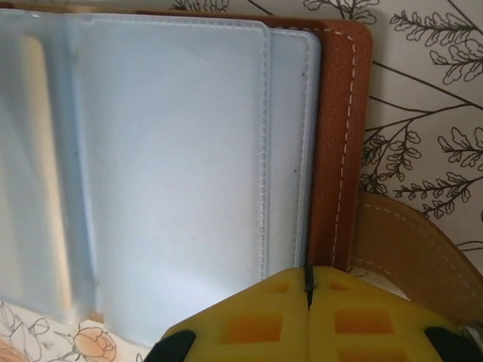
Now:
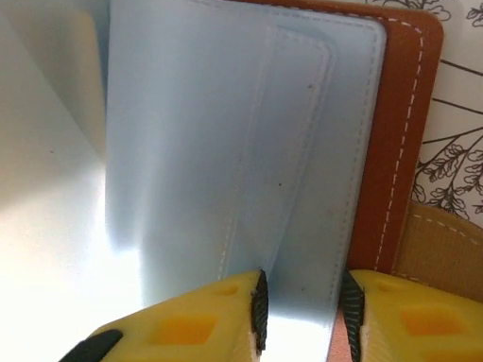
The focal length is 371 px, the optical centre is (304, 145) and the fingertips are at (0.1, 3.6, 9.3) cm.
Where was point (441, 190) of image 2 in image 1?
[367, 176]
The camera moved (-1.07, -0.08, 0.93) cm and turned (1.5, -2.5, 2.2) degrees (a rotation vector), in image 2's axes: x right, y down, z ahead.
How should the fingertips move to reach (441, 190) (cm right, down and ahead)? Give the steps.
Same point in image 1: (367, 176)
Lens distortion: small
Without the rotation = (367, 176) rotated by (-1.5, 2.5, -2.2) degrees = (385, 183)
Disparity in x = 385 - 441 = -56 px
Pixels from centre = 385 - 304 = 81 px
Depth = (focal length · move right - pixels from centre · move ahead) / disparity = (371 · (-1.07) - 81 · 0.93) / (-56) = (-396.97 - 75.33) / (-56) = -472.3 / (-56) = 8.4 cm
Right of the camera = (x - centre x) · depth / focal length = (441 - 304) · 8.4 / 371 = 3.1 cm
Down from the camera = (y - centre y) · depth / focal length = (190 - 145) · 8.4 / 371 = 1.0 cm
Offset = (right, down, depth) - fingertips = (3.1, 1.0, 8.4) - (0.1, 3.6, 9.3) = (3.0, -2.6, -0.9) cm
Between the fingers? no
